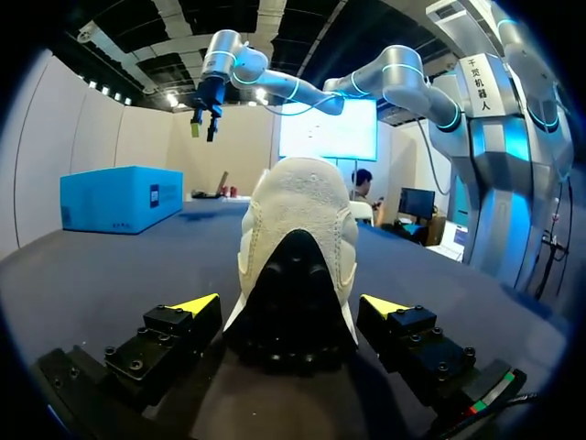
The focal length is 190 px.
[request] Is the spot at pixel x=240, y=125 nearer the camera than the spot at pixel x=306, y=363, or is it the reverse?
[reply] the spot at pixel x=306, y=363
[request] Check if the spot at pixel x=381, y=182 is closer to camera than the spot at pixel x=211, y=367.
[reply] no
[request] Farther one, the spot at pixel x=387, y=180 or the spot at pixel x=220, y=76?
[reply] the spot at pixel x=387, y=180
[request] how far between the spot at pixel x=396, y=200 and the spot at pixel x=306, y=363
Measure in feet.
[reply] 9.3 feet
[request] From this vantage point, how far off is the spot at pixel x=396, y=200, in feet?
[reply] 8.1 feet
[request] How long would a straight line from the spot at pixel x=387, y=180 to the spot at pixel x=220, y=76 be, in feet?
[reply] 8.1 feet
